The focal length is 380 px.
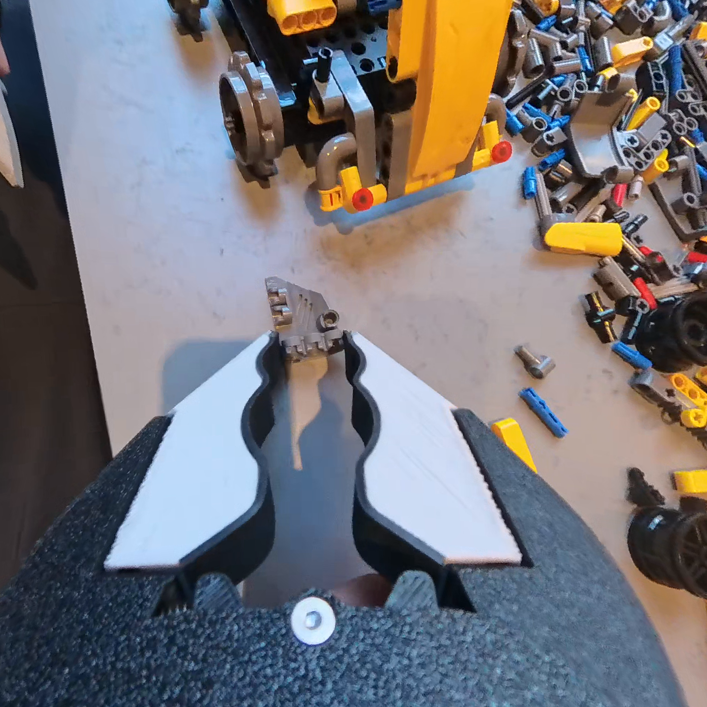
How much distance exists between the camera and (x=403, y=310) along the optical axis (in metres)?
0.171

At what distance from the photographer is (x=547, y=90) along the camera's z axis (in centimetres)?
20.8

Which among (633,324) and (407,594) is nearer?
(407,594)

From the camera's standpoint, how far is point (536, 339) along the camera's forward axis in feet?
0.594

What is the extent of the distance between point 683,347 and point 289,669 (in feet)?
0.642

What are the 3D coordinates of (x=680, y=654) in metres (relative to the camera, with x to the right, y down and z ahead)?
(0.127, 0.120, 0.158)

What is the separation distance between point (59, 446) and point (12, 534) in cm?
4.8

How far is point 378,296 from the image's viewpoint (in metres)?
0.170

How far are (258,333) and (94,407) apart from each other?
0.409 ft

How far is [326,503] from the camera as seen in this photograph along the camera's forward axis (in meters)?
0.143

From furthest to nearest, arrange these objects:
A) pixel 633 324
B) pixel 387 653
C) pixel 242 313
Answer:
pixel 633 324 → pixel 242 313 → pixel 387 653

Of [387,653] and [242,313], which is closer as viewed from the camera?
[387,653]

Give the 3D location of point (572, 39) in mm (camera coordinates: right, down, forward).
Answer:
(111, -161, 221)

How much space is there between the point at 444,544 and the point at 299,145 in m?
0.175

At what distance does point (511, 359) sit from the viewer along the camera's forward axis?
17.6 cm

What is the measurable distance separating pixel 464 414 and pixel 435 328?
7.8 cm

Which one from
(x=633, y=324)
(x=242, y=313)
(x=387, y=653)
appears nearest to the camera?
(x=387, y=653)

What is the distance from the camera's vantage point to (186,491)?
0.230 feet

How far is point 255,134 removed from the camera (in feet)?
0.472

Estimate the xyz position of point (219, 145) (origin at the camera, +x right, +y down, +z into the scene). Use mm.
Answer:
(-61, -92, 171)

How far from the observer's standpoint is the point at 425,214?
0.608 ft

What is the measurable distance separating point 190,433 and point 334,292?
0.097 m
